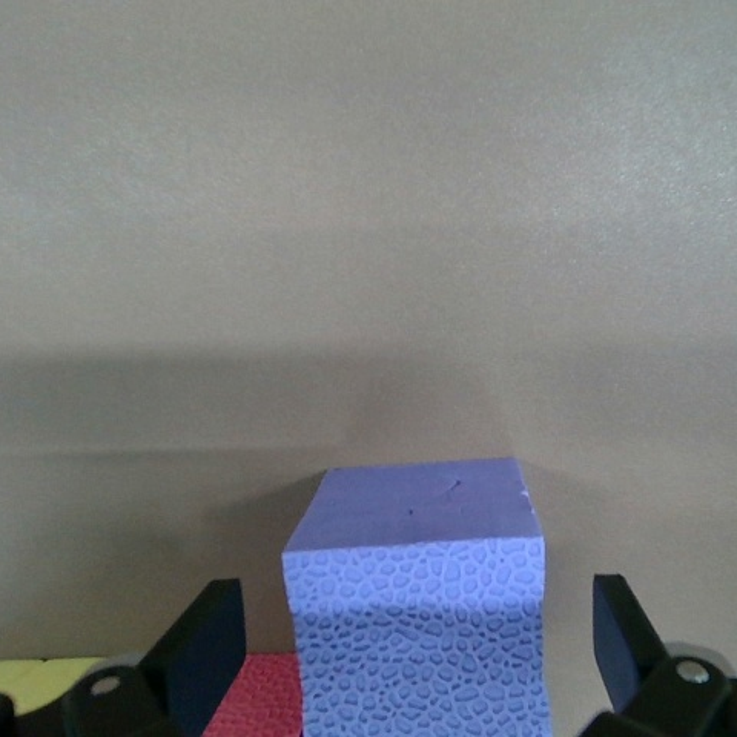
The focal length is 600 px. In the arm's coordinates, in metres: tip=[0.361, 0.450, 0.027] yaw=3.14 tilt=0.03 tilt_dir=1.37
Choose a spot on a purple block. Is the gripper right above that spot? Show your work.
Purple block: at (416, 613)
Going straight down, the gripper lands at: (418, 587)
Gap right in the picture ~ 0.002 m
Gap up in the picture ~ 0.012 m (measured parallel to the ground, though from here the point appears below the landing spot)
Picture right, in the arm's axes = (cos(yaw), sin(yaw)) = (cos(3.14), sin(3.14)) = (-1.000, 0.002)
Picture up, in the arm's axes = (-sin(yaw), cos(yaw)) = (-0.002, -1.000)
Move = gap right * picture right + gap up * picture up = 0.002 * (-1.000, 0.002) + 0.012 * (-0.002, -1.000) = (-0.002, -0.012) m
New position = tip + move = (0.361, 0.450) + (-0.002, -0.012) = (0.359, 0.438) m
Distance to move = sqrt((-0.002)**2 + (-0.012)**2) = 0.012 m
Lined up (within 0.02 m)? 0.012 < 0.02, so yes
